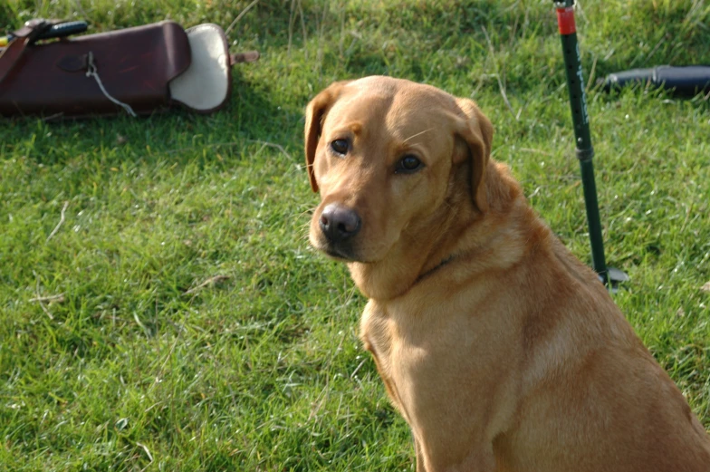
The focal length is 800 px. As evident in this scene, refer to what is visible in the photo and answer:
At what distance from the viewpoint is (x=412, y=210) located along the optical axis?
2908mm

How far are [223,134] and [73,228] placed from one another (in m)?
1.27

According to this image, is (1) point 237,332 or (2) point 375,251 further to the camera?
(1) point 237,332

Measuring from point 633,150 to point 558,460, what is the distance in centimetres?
300

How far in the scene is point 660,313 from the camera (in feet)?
13.4

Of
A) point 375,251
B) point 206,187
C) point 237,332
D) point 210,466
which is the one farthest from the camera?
point 206,187

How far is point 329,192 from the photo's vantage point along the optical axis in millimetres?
2887

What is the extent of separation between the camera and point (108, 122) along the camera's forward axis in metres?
5.72

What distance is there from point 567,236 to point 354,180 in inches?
89.5

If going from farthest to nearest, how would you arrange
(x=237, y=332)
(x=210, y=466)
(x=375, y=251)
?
(x=237, y=332)
(x=210, y=466)
(x=375, y=251)

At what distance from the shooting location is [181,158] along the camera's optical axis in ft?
17.6

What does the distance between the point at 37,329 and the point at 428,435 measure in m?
2.29

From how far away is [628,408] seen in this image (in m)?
2.71

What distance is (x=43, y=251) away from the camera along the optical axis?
4.59 metres

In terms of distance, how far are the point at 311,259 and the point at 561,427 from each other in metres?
2.06

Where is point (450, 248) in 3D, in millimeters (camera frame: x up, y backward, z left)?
(-47, -2988, -357)

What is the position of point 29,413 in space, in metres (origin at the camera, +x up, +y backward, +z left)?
(-0.82, -3.68, 1.49)

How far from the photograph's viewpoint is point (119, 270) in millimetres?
4461

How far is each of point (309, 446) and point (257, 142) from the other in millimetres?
2490

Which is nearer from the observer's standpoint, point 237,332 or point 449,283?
point 449,283

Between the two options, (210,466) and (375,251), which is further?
(210,466)

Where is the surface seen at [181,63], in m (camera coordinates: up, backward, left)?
(1.21, -5.65, 1.22)

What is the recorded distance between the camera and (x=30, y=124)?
223 inches
